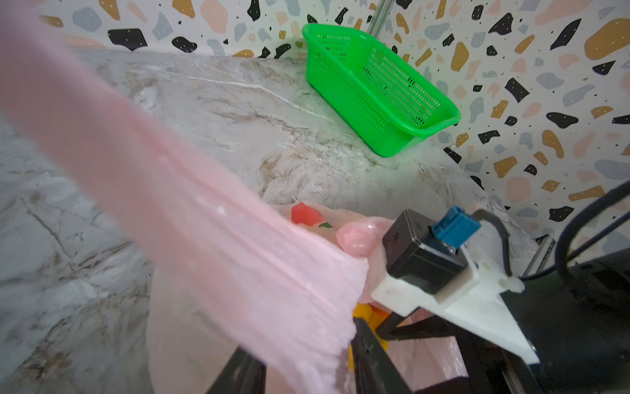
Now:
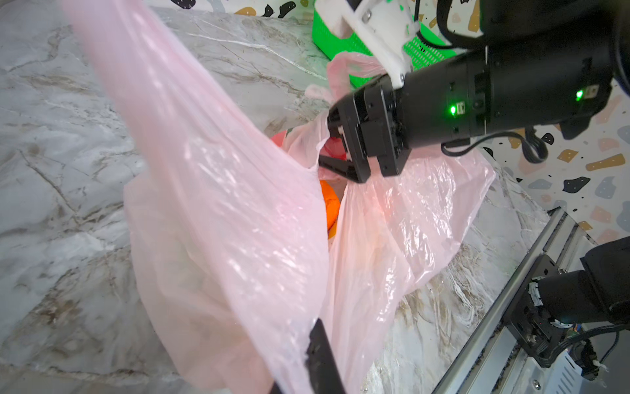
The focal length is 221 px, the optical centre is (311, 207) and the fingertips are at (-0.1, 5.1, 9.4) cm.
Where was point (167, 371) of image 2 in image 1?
out of view
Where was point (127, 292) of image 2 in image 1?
[118, 342]
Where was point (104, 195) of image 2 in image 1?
[101, 240]
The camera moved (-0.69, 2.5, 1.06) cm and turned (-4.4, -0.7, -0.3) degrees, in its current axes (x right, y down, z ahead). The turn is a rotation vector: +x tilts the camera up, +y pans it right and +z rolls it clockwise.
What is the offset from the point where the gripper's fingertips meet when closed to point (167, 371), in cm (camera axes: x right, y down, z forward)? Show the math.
Match in image 1: out of view, so can't triangulate
Estimated depth ≈ 18.4 cm
Right of the camera ≈ -12.0 cm
Down from the camera ≈ 12.8 cm
Offset = (right, down, depth) - fingertips = (-12.0, 12.8, 18.4) - (-0.1, 5.1, 9.4) = (-11.9, 7.7, 9.0) cm
If I closed now, would that point be between the fingertips? no
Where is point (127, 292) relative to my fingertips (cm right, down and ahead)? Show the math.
Match in image 1: (118, 342)
Lens distortion: small, but non-square pixels can throw off triangulation
Estimated depth ≈ 20.0 cm
Right of the camera ≈ -16.7 cm
Down from the camera ≈ 7.2 cm
Offset = (right, down, depth) - fingertips = (-16.7, 7.2, 20.0) - (-0.1, 5.1, 9.4) = (-16.6, 2.1, 10.6) cm
If I closed now, would that point be between the fingertips? no
